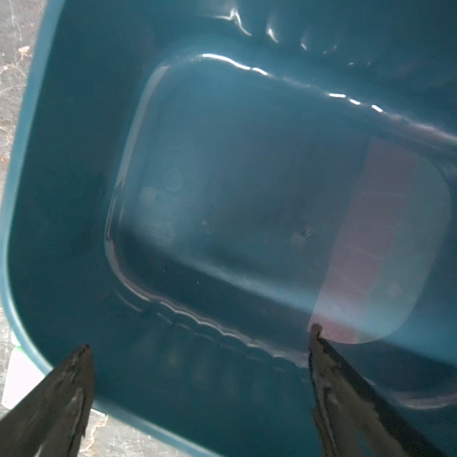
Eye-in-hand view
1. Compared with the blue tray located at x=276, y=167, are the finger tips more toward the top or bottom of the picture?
Bottom.
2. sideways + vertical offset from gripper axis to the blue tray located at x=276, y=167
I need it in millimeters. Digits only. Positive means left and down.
(-42, -51)
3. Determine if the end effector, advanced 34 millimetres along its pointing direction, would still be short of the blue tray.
Yep.
